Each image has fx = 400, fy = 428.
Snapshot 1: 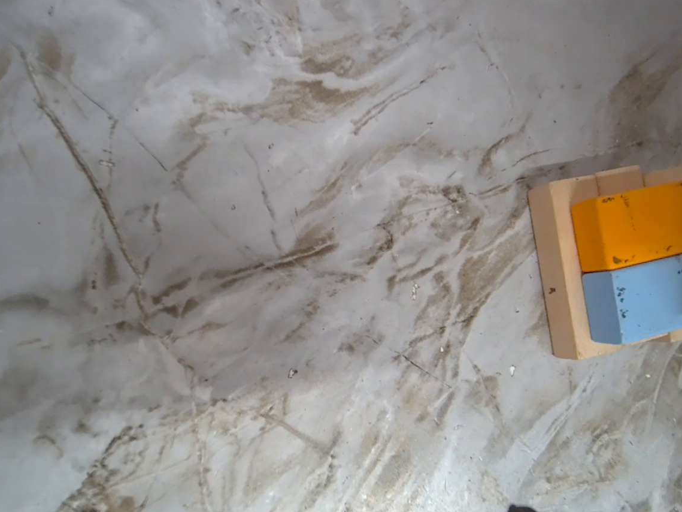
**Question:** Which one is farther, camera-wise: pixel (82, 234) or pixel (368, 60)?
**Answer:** pixel (368, 60)

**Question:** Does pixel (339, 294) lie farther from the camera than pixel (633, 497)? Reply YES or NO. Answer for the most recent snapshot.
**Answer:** NO

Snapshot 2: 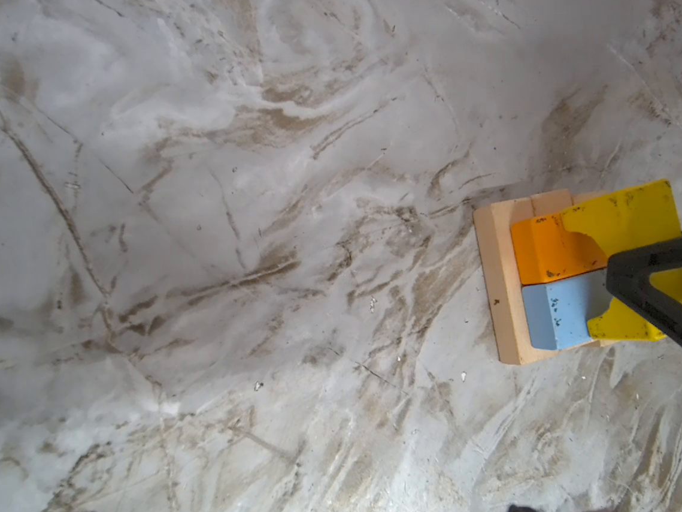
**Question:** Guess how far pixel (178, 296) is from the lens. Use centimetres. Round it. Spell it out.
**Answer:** seventeen centimetres

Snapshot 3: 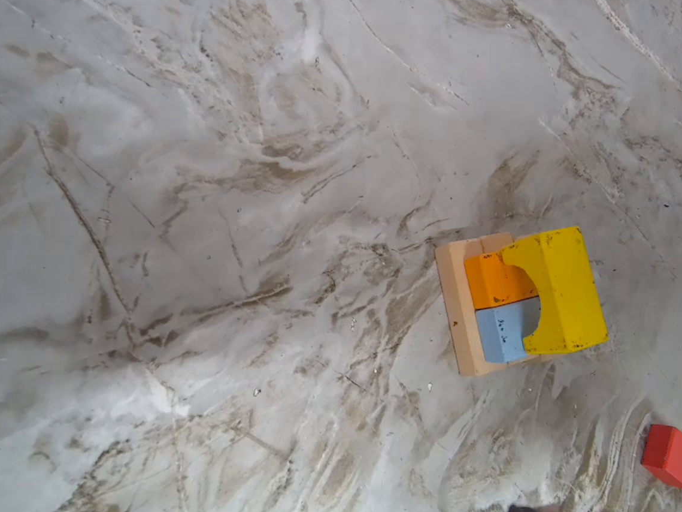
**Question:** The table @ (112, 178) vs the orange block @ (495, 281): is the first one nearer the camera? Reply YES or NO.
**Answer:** YES

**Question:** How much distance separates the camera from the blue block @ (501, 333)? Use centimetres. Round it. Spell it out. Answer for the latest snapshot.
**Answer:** twenty-three centimetres

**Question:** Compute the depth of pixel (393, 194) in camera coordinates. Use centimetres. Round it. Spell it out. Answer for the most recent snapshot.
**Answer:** twenty-six centimetres

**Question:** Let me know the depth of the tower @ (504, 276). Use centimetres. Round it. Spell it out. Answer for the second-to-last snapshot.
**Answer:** twenty-one centimetres

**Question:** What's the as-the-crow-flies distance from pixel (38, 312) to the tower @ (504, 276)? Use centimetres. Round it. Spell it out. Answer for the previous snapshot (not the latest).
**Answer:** twenty centimetres

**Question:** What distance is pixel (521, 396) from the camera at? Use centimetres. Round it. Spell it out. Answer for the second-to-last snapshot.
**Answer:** twenty-two centimetres

